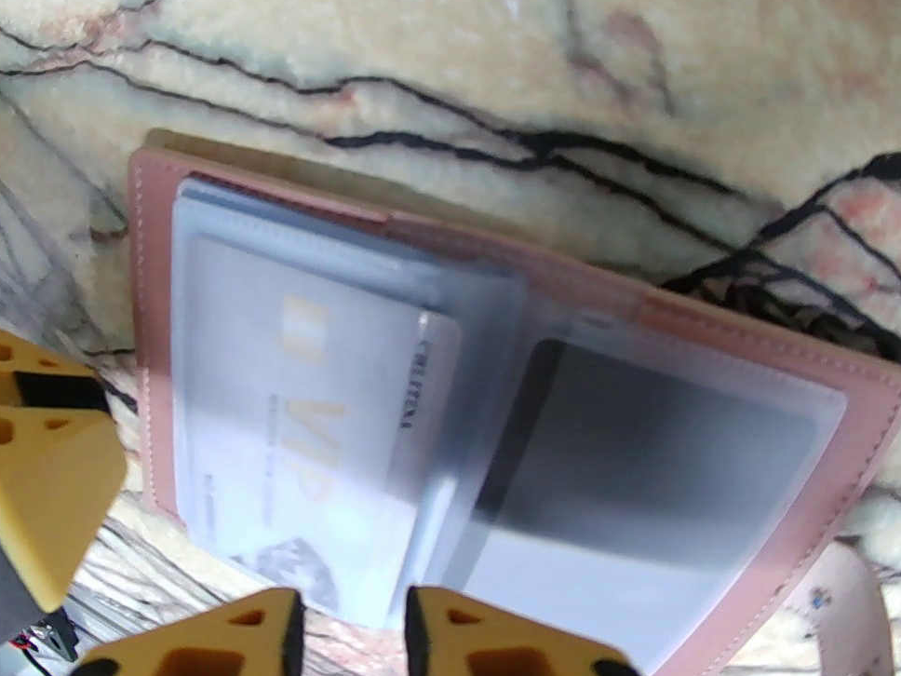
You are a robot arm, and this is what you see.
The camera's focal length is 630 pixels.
Q1. If this photo were rotated 90 degrees clockwise, would the pale grey credit card at 304,404 end up below or above the dark card at 642,439?
A1. above

Q2. Is the dark card at 642,439 lost if only the right half of the frame is kept?
A2. no

